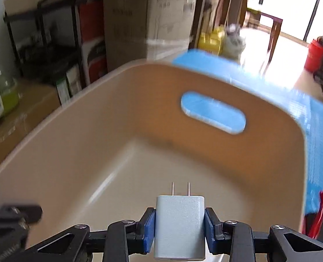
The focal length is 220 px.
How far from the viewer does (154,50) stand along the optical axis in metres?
0.885

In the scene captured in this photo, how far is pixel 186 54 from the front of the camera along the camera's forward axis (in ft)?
1.736

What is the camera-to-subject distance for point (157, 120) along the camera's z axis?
28.6 centimetres

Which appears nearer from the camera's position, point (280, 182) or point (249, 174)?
point (280, 182)

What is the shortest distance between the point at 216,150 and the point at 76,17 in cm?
84.5

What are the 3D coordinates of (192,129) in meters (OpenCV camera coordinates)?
(0.038, -0.002, 0.272)

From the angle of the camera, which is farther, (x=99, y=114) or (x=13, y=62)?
(x=13, y=62)

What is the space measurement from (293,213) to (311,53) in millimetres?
2090

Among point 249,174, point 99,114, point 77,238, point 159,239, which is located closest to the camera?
point 77,238

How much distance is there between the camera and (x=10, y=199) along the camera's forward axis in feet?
0.454

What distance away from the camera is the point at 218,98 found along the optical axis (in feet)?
0.765

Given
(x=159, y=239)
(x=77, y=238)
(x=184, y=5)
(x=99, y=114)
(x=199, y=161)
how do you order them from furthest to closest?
(x=184, y=5) → (x=199, y=161) → (x=99, y=114) → (x=159, y=239) → (x=77, y=238)

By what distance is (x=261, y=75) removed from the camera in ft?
1.599

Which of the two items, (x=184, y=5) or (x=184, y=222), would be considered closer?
(x=184, y=222)

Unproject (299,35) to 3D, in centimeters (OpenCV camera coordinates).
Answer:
(180.3, -140.6, 230.7)

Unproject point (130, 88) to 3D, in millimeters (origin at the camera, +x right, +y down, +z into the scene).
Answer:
(-36, -49, 245)

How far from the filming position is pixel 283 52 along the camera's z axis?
76.09 inches

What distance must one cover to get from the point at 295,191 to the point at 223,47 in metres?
1.592

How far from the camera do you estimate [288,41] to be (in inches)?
90.45

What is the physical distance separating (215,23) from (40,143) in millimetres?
1647

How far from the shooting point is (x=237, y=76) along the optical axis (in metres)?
0.470

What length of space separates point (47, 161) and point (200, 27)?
4.538 feet

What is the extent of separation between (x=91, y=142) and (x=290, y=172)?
0.653 ft
